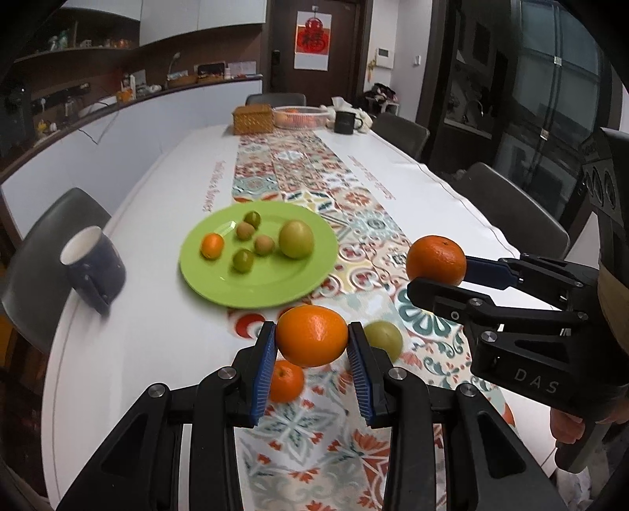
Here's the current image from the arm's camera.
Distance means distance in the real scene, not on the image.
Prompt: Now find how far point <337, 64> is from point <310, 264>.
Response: It comes to 246.9 cm.

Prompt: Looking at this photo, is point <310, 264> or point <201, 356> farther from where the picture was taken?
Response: Point <310, 264> is deeper.

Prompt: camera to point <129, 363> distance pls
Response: I'd say 19.7 cm.

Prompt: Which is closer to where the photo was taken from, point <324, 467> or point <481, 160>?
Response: Point <324, 467> is nearer.

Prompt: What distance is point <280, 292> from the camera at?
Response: I'd say 26.8 cm.

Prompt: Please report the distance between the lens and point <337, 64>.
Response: Around 174.9 cm.

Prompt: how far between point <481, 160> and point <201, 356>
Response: Best guess: 284.2 cm.

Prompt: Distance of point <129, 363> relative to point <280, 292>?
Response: Around 20.0 cm.

